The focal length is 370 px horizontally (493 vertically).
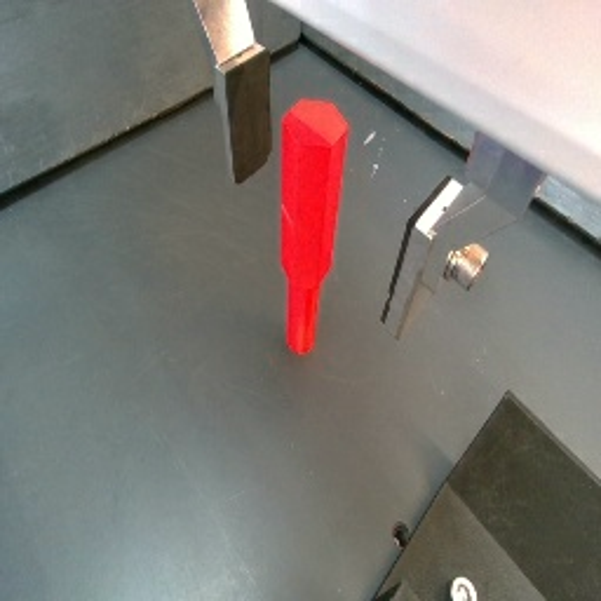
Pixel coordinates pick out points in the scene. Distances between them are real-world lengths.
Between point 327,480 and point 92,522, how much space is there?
10.2 centimetres

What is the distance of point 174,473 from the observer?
0.167m

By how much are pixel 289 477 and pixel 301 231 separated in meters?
0.085

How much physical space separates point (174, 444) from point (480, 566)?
0.137m

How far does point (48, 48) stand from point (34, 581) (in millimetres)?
241

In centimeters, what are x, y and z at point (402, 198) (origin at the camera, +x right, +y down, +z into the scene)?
(7.8, -5.6, 26.2)

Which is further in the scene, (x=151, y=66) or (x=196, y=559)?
(x=151, y=66)

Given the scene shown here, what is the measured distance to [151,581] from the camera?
146 millimetres

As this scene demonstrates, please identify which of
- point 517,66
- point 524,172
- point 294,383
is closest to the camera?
point 517,66

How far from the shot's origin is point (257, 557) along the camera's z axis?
0.499 feet

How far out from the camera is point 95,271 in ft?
0.718

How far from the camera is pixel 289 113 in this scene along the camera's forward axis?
12.5cm

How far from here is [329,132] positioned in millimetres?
120

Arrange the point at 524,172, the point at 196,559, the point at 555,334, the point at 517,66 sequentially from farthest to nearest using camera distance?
the point at 555,334 > the point at 196,559 > the point at 524,172 > the point at 517,66

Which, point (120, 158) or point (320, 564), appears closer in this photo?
point (320, 564)

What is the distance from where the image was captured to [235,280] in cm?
22.0

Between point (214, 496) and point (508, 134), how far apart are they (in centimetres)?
15.0

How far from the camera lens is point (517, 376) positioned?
198 mm

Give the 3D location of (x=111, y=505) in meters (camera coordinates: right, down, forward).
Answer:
(-0.079, 0.066, 0.159)

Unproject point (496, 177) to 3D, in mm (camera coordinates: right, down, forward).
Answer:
(49, -23, 88)

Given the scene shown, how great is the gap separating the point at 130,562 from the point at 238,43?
15.4 cm

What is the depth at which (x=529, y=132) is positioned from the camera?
0.208 ft
